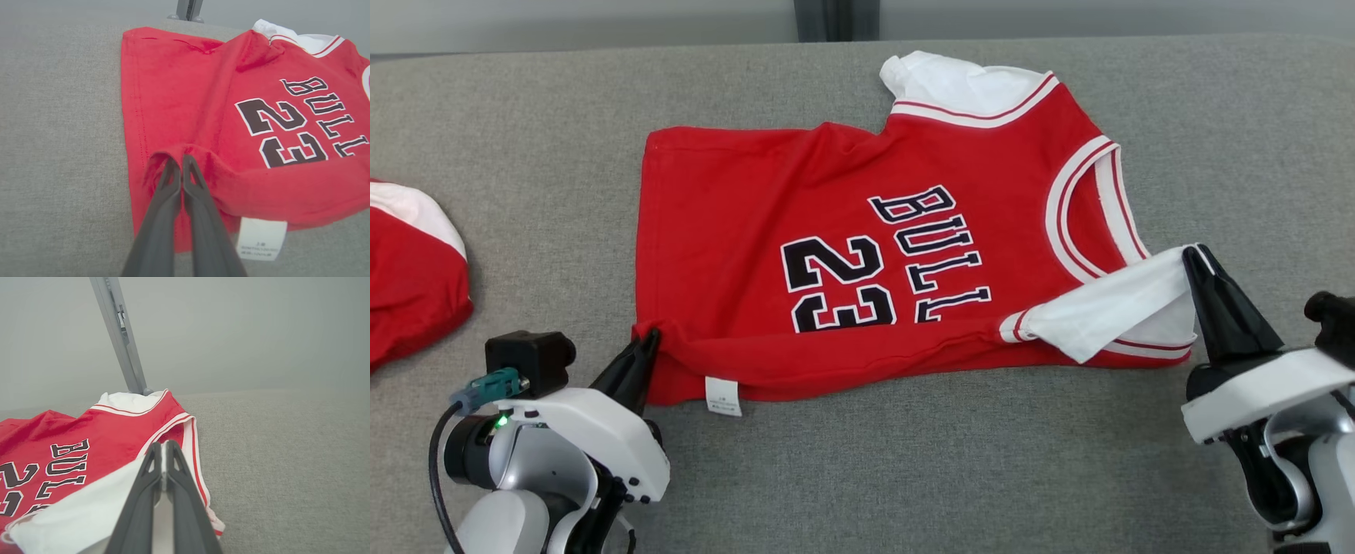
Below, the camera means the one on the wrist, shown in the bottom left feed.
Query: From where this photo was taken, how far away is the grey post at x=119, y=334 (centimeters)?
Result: Depth: 58.6 cm.
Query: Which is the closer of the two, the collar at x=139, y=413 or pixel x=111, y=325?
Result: The collar at x=139, y=413 sits closer.
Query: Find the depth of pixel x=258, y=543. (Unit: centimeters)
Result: Close to 15.1 cm.
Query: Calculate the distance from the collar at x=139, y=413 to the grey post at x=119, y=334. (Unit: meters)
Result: About 0.391 m.
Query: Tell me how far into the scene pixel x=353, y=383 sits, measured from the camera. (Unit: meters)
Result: The camera is 0.579 m from pixel x=353, y=383.
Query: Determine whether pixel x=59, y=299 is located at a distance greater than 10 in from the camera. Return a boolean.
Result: True
